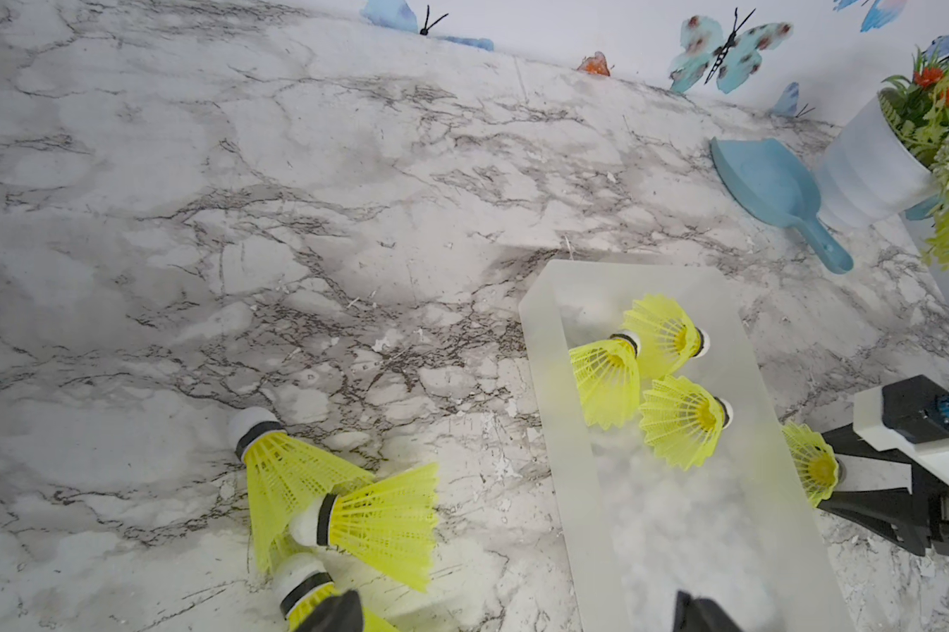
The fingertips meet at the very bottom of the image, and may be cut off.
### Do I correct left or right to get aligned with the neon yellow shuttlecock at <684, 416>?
right

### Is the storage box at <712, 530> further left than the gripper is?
No.

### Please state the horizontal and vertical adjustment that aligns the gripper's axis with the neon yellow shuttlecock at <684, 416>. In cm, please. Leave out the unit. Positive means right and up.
[12.8, -11.8]

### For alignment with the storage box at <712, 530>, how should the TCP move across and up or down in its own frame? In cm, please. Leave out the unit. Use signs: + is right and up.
[15.2, -19.5]

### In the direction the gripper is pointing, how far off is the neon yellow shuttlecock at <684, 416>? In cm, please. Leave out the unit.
23.6

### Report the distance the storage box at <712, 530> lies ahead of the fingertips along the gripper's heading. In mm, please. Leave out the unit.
204

